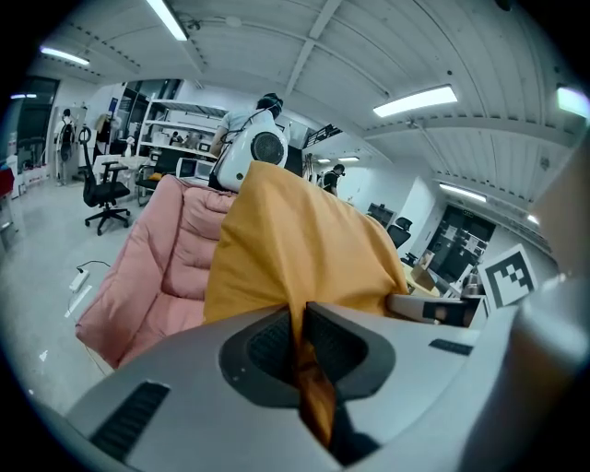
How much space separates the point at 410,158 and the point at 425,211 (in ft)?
4.999

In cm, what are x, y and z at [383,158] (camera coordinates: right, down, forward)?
(257.6, -235.8, 351.8)

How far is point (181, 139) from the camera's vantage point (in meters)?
2.009

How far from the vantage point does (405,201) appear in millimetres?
2834

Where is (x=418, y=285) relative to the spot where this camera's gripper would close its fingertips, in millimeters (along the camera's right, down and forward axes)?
(846, 296, 661)

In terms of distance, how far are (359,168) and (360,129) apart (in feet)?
5.786

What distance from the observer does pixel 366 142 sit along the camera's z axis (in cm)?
291.2

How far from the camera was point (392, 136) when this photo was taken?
91.79 inches

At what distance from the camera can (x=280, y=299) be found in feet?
0.372

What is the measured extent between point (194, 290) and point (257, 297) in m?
0.586

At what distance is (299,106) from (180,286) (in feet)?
11.461

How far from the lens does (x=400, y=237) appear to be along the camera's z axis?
2130mm

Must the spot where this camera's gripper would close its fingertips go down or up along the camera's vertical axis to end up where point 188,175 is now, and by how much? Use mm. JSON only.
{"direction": "up", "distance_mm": 874}

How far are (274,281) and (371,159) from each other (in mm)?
5171

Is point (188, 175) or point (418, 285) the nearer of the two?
point (418, 285)

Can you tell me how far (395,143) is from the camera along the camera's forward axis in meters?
2.527

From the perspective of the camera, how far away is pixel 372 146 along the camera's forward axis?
2949 millimetres

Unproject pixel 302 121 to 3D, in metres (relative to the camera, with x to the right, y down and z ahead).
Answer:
(0.189, -4.321, 4.380)

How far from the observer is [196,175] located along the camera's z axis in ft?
5.458

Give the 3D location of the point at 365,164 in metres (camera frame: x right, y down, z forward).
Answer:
(2.274, -2.403, 4.127)

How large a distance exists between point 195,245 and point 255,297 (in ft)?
1.929
